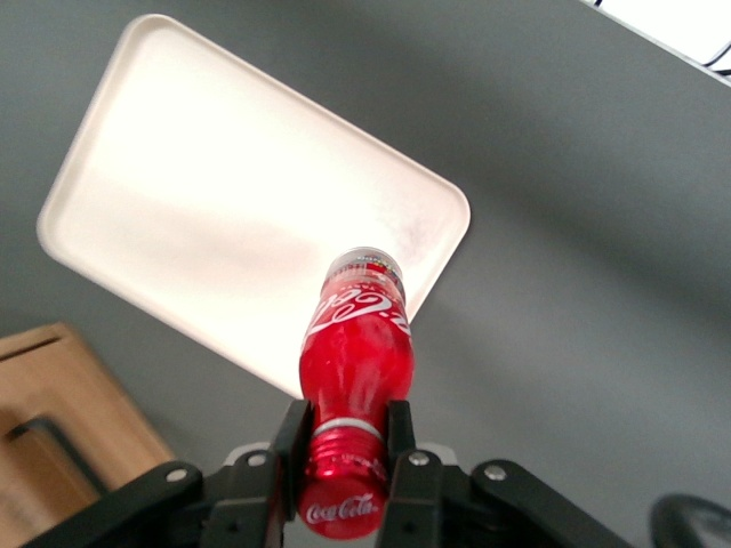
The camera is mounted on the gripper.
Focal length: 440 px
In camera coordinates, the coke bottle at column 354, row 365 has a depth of 15.3 centimeters.
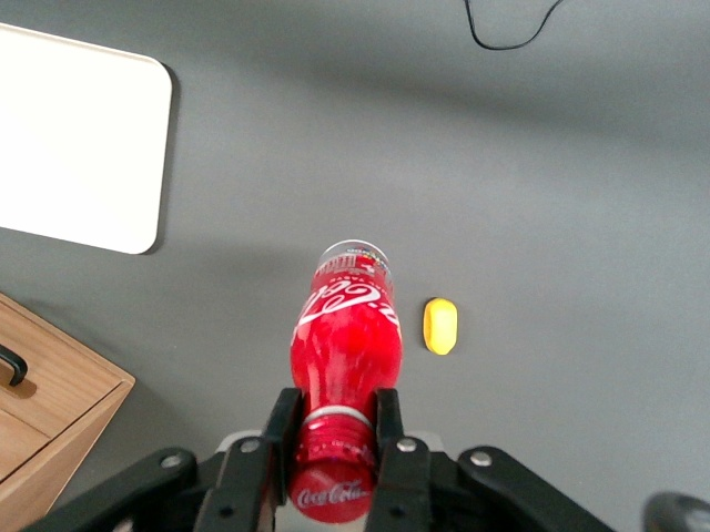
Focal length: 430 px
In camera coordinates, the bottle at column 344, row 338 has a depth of 16.3 centimeters.
